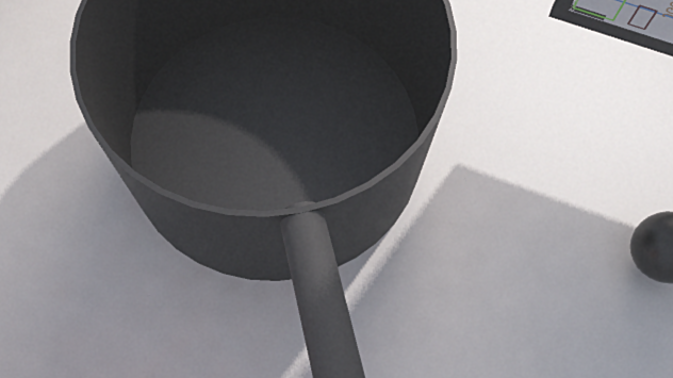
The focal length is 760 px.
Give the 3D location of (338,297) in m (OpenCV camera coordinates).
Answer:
(0.001, 0.048, 0.332)

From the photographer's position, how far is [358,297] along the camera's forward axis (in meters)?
0.46

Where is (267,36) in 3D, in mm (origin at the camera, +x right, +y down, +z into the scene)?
(-47, -105, 525)

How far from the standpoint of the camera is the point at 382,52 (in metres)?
0.52

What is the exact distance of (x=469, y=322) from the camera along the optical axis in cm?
45.2

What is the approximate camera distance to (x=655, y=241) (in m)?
0.44

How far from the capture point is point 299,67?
1.692 ft

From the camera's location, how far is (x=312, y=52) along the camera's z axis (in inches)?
20.50

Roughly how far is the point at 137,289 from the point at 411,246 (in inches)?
6.70

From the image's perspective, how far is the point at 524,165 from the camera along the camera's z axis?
19.48 inches

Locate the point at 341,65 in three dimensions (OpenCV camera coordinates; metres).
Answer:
(0.003, -0.084, 0.517)

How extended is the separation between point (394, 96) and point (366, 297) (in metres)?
0.14

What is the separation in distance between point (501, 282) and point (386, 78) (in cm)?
15.7

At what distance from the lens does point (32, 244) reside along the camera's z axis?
1.525ft

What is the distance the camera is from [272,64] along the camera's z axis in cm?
51.6
